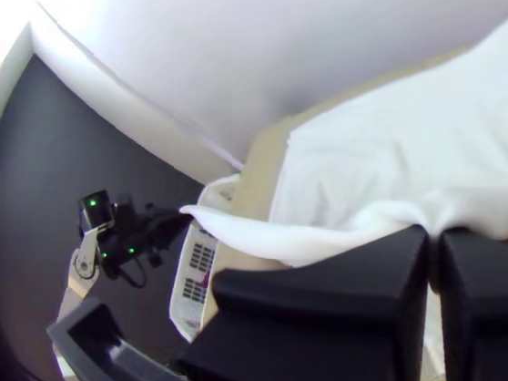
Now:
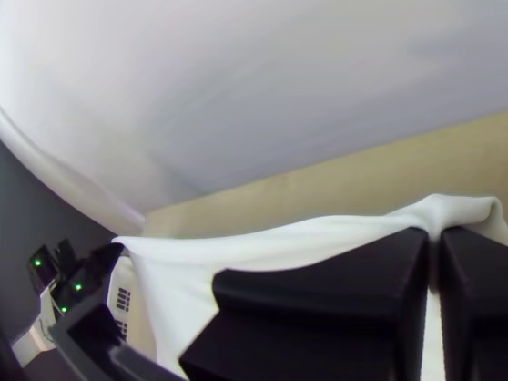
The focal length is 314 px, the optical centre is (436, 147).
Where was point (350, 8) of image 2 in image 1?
out of view
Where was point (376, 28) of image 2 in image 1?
out of view
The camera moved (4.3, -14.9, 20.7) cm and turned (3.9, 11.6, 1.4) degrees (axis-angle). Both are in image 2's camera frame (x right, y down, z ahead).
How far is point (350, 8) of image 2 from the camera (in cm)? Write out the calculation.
In image 1: out of view, so can't triangulate
Estimated depth: about 27.7 cm
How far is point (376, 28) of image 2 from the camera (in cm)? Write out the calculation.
In image 1: out of view, so can't triangulate
Estimated depth: about 29.7 cm
